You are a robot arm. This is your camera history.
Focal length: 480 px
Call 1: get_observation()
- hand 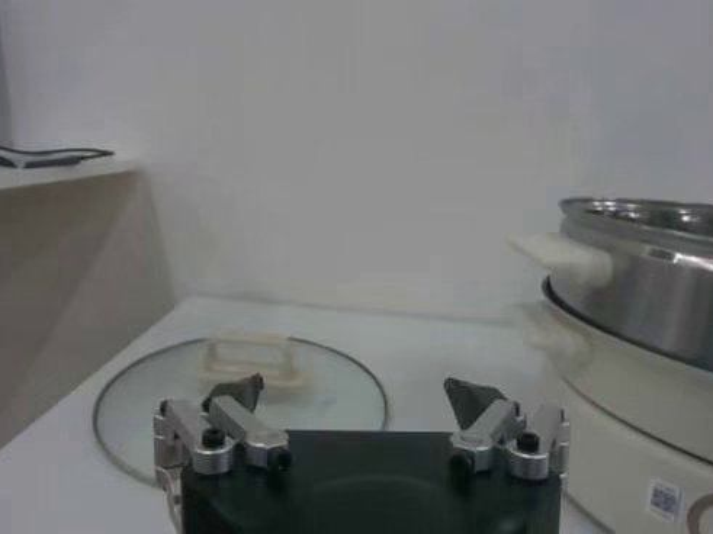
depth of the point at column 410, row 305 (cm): 73.4
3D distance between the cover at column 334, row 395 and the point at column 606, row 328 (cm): 27.3
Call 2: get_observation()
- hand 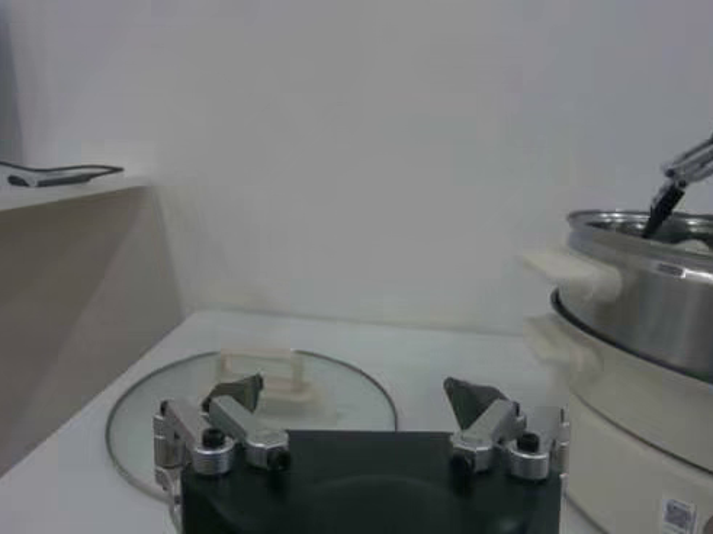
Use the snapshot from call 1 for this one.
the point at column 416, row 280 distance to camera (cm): 72.5
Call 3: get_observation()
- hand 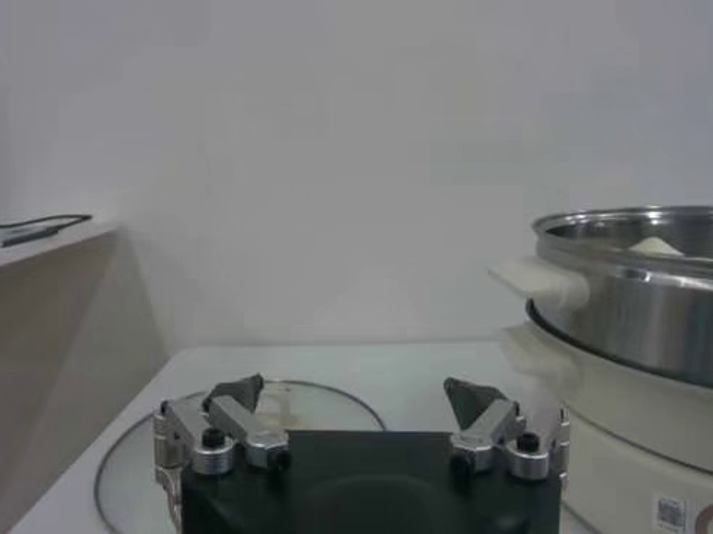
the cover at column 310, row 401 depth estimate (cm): 56.2
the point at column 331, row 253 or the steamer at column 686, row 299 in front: steamer at column 686, row 299
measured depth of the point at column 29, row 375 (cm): 76.2
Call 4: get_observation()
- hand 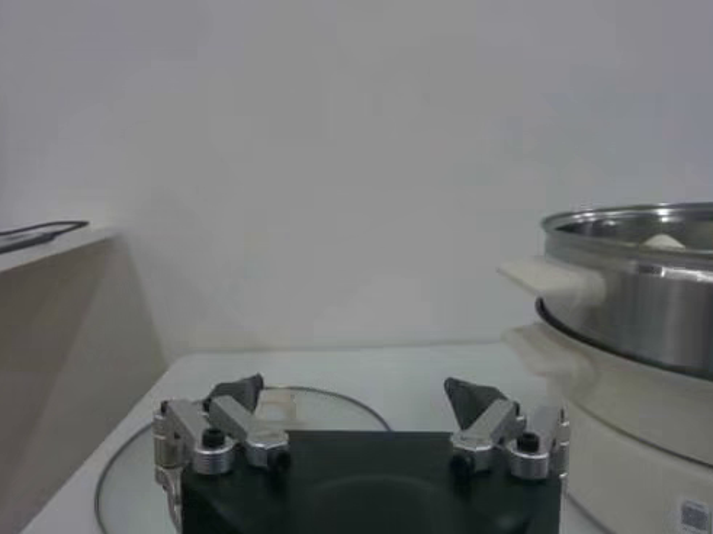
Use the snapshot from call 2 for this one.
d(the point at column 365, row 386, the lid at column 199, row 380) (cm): 18.5
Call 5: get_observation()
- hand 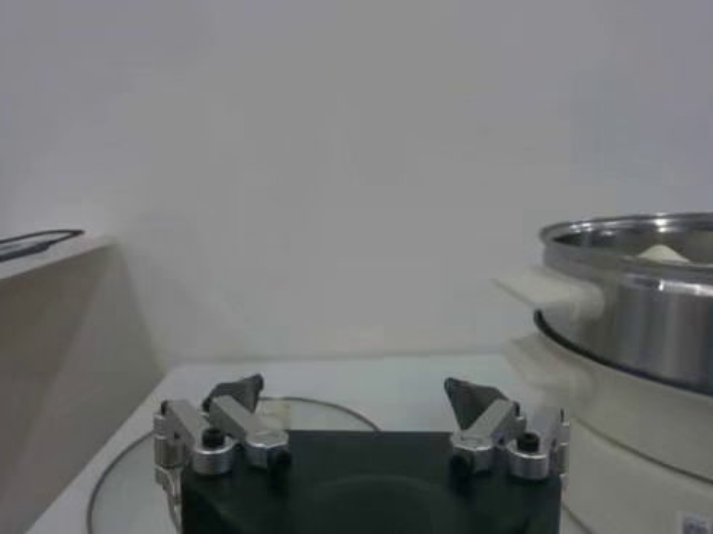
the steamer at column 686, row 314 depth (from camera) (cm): 27.1
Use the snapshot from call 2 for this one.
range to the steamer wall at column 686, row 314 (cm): 28.1
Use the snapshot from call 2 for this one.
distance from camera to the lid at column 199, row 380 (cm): 52.3
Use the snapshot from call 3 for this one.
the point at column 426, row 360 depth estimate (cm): 66.7
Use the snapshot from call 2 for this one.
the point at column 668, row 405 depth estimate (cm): 29.3
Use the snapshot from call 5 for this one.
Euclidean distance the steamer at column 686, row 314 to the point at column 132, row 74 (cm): 69.0
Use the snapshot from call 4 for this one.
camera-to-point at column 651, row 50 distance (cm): 65.1
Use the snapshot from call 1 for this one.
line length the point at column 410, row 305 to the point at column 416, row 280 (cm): 4.0
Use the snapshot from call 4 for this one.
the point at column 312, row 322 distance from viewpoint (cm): 72.5
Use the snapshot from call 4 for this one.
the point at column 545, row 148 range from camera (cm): 67.5
